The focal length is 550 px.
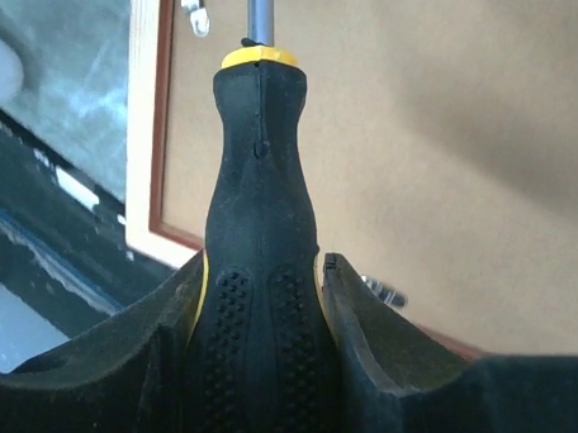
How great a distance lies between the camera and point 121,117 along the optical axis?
27.5cm

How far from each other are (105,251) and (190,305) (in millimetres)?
237

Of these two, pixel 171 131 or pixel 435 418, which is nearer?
pixel 435 418

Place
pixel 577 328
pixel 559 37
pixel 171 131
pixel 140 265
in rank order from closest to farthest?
pixel 559 37 → pixel 577 328 → pixel 171 131 → pixel 140 265

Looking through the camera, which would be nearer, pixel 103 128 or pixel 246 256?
pixel 246 256

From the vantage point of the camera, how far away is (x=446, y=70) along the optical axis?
0.635 ft

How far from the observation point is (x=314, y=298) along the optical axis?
9.9 cm

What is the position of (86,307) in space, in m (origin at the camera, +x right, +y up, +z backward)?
(-0.126, -0.056, -0.347)

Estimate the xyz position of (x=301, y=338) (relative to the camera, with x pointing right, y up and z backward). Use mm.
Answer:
(2, -20, -92)

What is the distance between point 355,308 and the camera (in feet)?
0.330

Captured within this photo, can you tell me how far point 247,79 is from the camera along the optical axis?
0.352ft

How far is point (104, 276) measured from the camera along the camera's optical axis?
33.2cm

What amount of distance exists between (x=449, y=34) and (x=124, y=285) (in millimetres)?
233

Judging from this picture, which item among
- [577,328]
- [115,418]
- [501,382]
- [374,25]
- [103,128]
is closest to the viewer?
[501,382]

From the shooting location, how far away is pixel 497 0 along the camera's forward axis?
0.579 ft

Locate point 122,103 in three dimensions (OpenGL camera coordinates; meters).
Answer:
(-0.082, 0.056, -0.270)

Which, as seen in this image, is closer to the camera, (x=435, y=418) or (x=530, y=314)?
(x=435, y=418)

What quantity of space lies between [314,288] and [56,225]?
0.888 feet

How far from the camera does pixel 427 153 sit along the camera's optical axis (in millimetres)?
213

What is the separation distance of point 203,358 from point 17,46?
0.831 feet

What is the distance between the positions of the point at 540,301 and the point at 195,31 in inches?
7.16

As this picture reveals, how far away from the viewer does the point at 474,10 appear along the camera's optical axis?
0.181m

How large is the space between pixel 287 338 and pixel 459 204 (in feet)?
0.480
